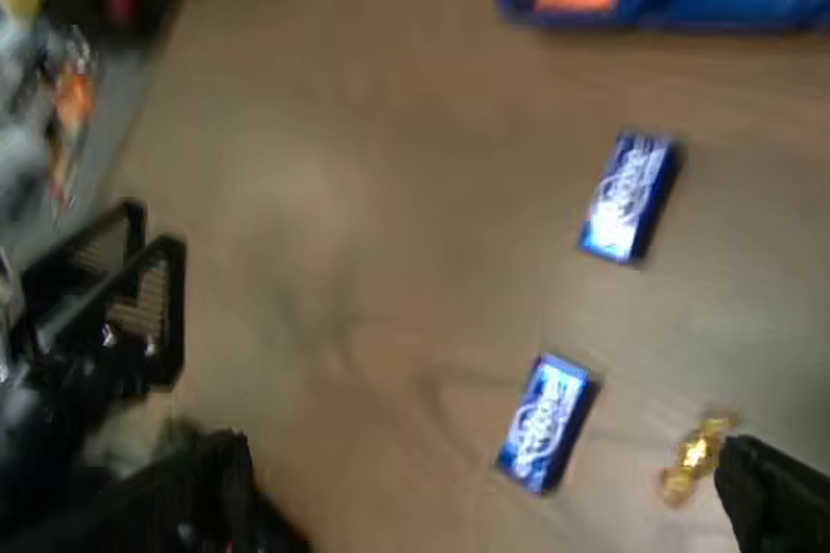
Tell me the actual length of the blue candy bar at (x=561, y=389). around 3.1 inches
Depth estimate for the blue candy bar at (x=561, y=389), please. around 11.8 inches
Is the blue candy bar at (x=561, y=389)'s width under 0.9 inches? Yes or no? no
